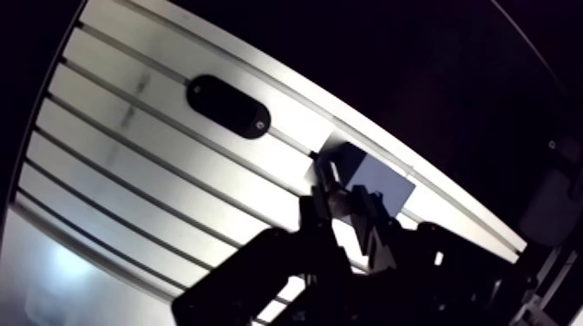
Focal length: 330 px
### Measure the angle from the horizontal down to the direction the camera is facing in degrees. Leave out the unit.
74

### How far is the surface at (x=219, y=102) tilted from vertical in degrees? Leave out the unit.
83

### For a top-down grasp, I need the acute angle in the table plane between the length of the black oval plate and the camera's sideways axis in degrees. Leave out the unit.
32

